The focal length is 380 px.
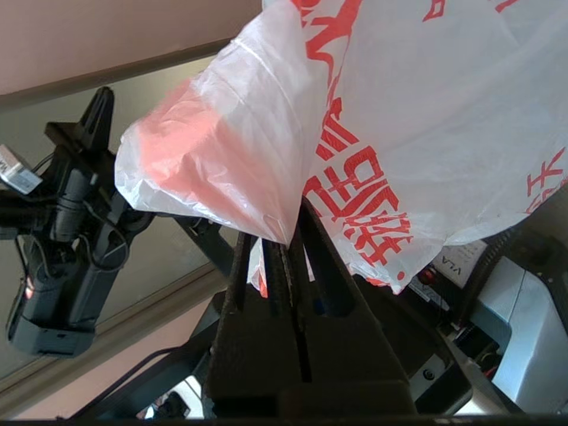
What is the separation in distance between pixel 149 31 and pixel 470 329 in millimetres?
675

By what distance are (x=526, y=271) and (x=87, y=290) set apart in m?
0.55

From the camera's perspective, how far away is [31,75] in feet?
1.53

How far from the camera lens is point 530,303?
49.2cm

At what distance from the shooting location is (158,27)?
605 mm

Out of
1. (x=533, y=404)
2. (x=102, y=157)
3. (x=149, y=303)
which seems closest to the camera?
(x=102, y=157)

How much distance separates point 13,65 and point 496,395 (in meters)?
0.68

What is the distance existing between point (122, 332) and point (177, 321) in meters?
0.14

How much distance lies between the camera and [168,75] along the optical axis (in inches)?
26.26

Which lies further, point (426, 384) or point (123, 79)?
point (123, 79)

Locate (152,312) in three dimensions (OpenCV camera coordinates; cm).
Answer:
(-35.2, 26.2, 98.1)

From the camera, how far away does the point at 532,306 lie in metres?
0.49

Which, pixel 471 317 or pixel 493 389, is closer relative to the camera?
pixel 493 389

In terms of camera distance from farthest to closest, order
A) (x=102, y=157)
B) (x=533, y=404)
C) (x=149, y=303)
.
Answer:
(x=149, y=303)
(x=533, y=404)
(x=102, y=157)

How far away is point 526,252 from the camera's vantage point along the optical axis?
0.49 m

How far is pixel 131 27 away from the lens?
56.6cm

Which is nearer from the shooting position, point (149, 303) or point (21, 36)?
point (21, 36)

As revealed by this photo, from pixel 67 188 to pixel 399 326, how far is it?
398 mm

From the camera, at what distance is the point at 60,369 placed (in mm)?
829

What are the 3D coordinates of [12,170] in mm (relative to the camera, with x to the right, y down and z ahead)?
(-249, -39, 325)

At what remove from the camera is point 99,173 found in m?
0.38

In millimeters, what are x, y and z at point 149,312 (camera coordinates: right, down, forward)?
(-359, 262, 978)

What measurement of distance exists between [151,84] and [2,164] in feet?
1.23
